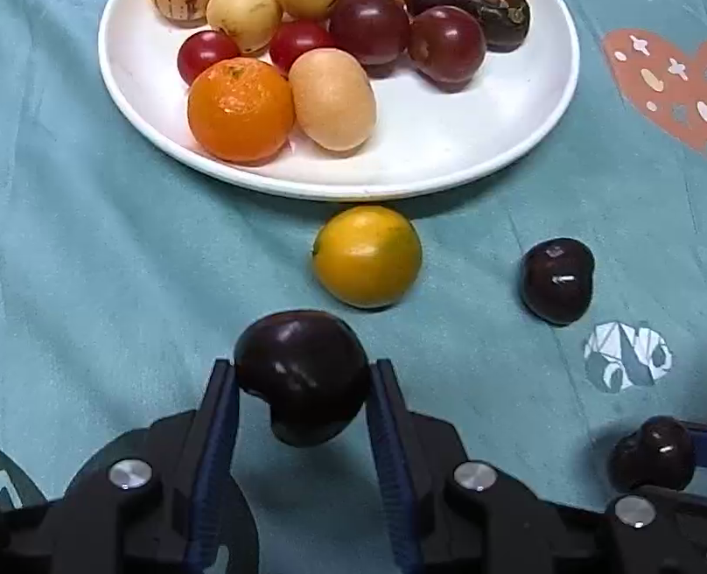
Prompt: Is the spot at column 107, row 162 less than 16 centimetres from the camera?
Response: No

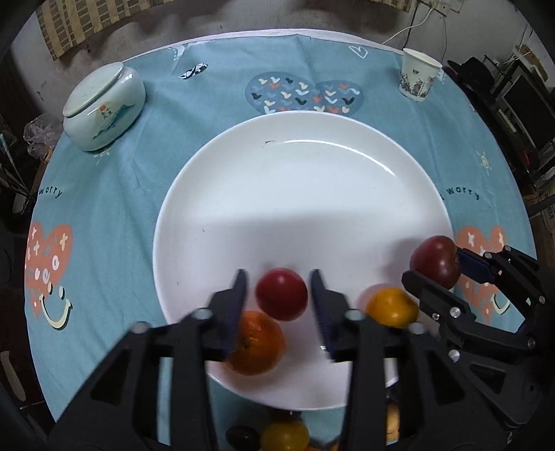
Prompt: Is the spot at column 212, row 239 less than 36 centimetres from the camera?
Response: Yes

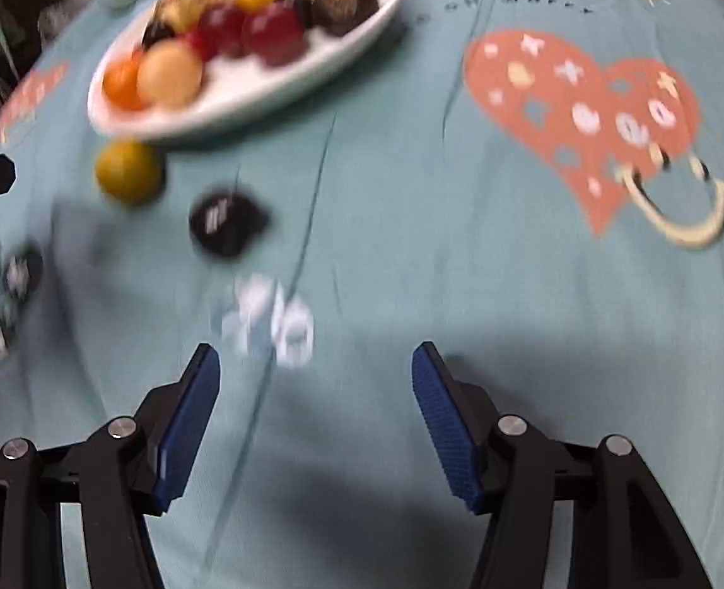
Prompt: Is the spot at column 247, row 11 less than 50 centimetres from the camera?
Response: Yes

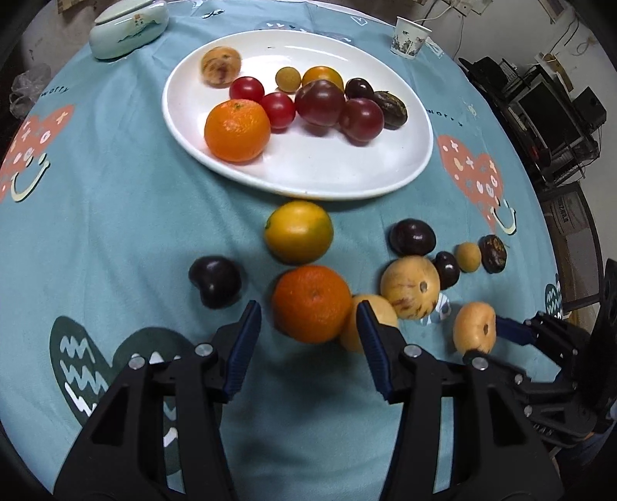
Prompt: Is the spot at column 127, row 319 less than 5 centimetres from the camera?
Response: No

